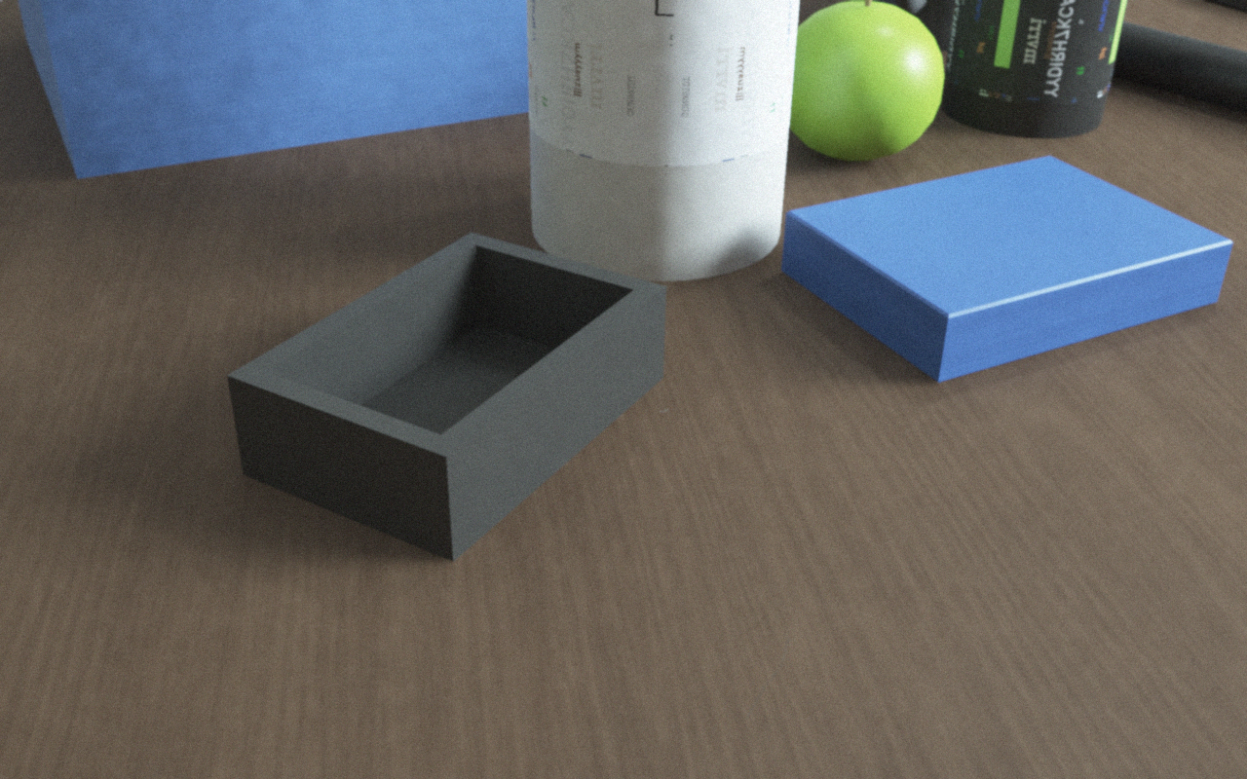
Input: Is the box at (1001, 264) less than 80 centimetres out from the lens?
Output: Yes.
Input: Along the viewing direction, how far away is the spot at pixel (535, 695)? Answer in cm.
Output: ~27.4 centimetres.
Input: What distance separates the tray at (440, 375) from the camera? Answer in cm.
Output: ~37.8 centimetres.
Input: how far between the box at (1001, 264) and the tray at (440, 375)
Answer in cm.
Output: ~17.0 centimetres.
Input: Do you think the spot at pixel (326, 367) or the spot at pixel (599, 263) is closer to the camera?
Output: The spot at pixel (326, 367).
